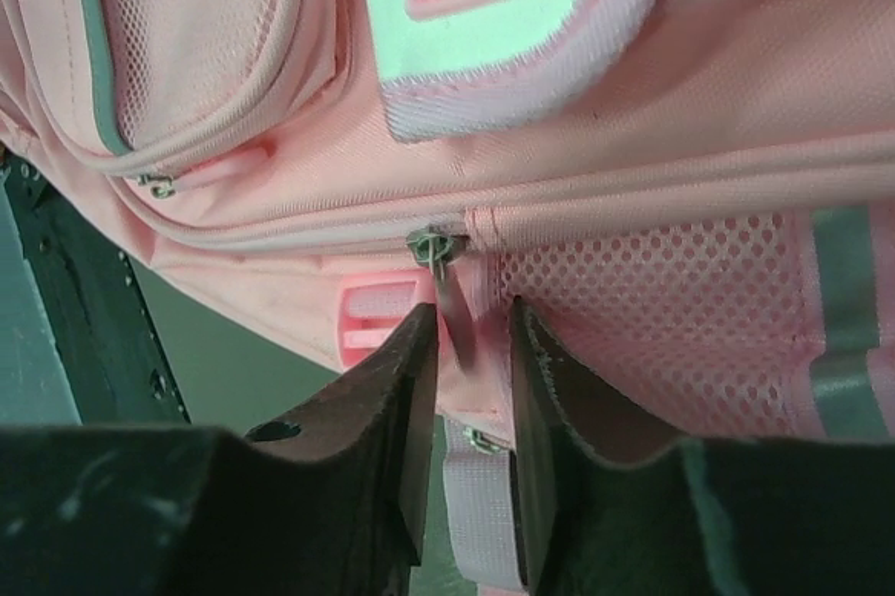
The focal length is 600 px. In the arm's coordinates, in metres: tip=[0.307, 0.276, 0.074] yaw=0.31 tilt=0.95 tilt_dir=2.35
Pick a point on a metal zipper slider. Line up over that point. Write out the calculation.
Metal zipper slider: pixel (434, 248)
Spot straight below the gripper: (478, 315)
Offset right in the image ≈ -0.003 m
Offset up in the image ≈ 0.018 m
Image right, in the arm's axes = (cos(yaw), sin(yaw)) = (cos(0.31), sin(0.31)) = (0.952, 0.305)
Image up, in the arm's axes = (-sin(yaw), cos(yaw)) = (-0.305, 0.952)
Move = offset right × image right + offset up × image up = -0.003 × (0.952, 0.305) + 0.018 × (-0.305, 0.952) = (-0.008, 0.016) m
Goal = tip + move = (0.307, 0.276) + (-0.008, 0.016) = (0.299, 0.292) m
Distance to move = √((-0.008)² + 0.016²) = 0.018 m
Lined up before the move (within 0.02 m)? 0.018 < 0.02, so yes
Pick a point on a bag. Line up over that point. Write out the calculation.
Bag: pixel (682, 126)
Spot straight below the gripper: (478, 315)
Offset right in the image ≈ 0.055 m
Offset up in the image ≈ 0.042 m
Image right, in the arm's axes = (cos(yaw), sin(yaw)) = (cos(0.31), sin(0.31)) = (0.952, 0.305)
Image up, in the arm's axes = (-sin(yaw), cos(yaw)) = (-0.305, 0.952)
Move = offset right × image right + offset up × image up = 0.055 × (0.952, 0.305) + 0.042 × (-0.305, 0.952) = (0.040, 0.057) m
Goal = tip + move = (0.307, 0.276) + (0.040, 0.057) = (0.347, 0.333) m
Distance to move = √(0.040² + 0.057²) = 0.070 m
Lined up before the move (within 0.02 m)? 0.070 ≥ 0.02, so no
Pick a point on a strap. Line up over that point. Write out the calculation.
Strap: pixel (481, 491)
Spot straight below the gripper: (478, 315)
Offset right in the image ≈ -0.030 m
Offset up in the image ≈ -0.074 m
Image right, in the arm's axes = (cos(yaw), sin(yaw)) = (cos(0.31), sin(0.31)) = (0.952, 0.305)
Image up, in the arm's axes = (-sin(yaw), cos(yaw)) = (-0.305, 0.952)
Move = offset right × image right + offset up × image up = -0.030 × (0.952, 0.305) + (-0.074) × (-0.305, 0.952) = (-0.006, -0.080) m
Goal = tip + move = (0.307, 0.276) + (-0.006, -0.080) = (0.301, 0.196) m
Distance to move = √((-0.006)² + (-0.080)²) = 0.080 m
Lined up before the move (within 0.02 m)? 0.080 ≥ 0.02, so no
